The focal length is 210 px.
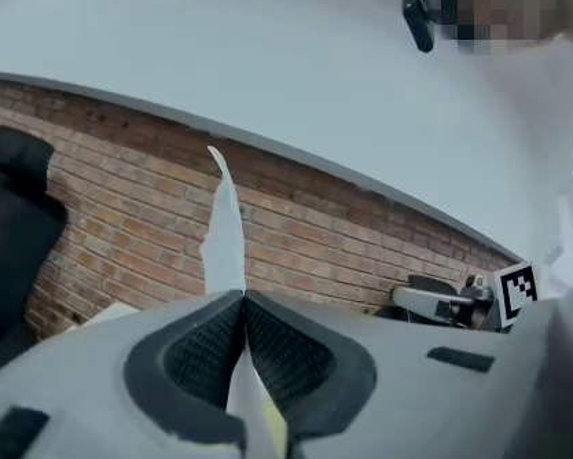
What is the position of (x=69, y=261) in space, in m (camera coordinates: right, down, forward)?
(-0.767, 0.163, 0.509)

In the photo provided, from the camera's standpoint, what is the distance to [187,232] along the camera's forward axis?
2.127 feet

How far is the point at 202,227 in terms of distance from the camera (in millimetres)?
664

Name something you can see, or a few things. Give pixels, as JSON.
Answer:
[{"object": "paper", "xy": [224, 224]}]

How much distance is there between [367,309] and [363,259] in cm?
21.3

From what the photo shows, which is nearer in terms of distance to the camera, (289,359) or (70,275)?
(289,359)

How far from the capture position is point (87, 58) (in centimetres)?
37.9

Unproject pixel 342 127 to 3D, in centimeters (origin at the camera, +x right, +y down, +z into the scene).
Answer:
(21.0, -34.9, 67.3)

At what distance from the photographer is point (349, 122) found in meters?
0.683

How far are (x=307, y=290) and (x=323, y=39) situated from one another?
1039mm

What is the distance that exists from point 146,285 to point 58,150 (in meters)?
0.670

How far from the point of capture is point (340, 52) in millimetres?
698

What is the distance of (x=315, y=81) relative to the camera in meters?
0.650

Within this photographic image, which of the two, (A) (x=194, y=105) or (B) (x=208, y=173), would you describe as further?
(B) (x=208, y=173)

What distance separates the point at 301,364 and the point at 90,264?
83.2cm

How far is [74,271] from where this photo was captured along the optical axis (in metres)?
0.517

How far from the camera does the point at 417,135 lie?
2.594ft

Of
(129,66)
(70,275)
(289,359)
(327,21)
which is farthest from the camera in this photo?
(327,21)
